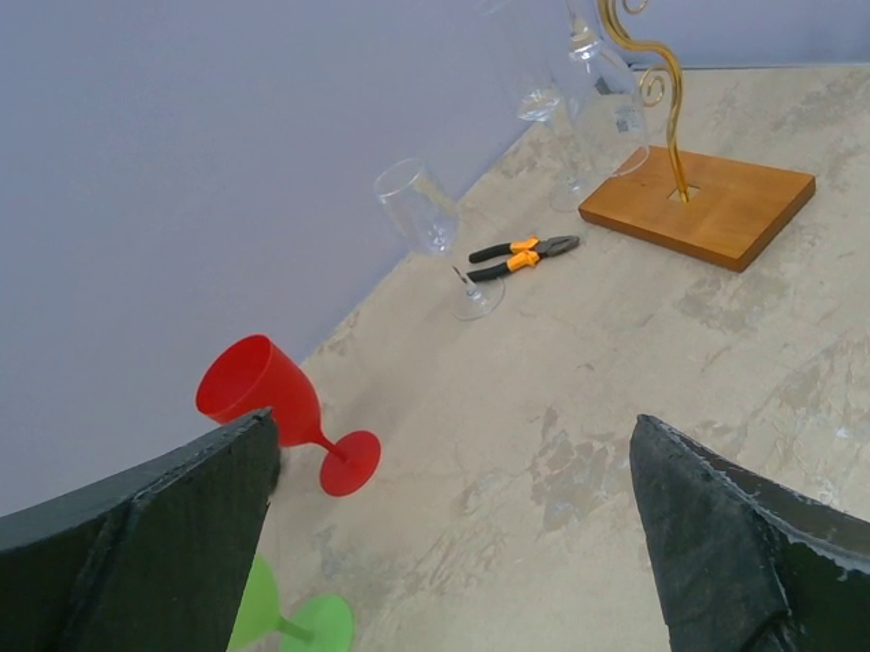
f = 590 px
How far must I push the gripper forward so the fingertips line up with the red goblet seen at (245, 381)? In centimeters, please.
Answer:
23.3cm
Sideways move to line up with the red goblet, please. In centimeters, please.
Answer:
left 20.5cm
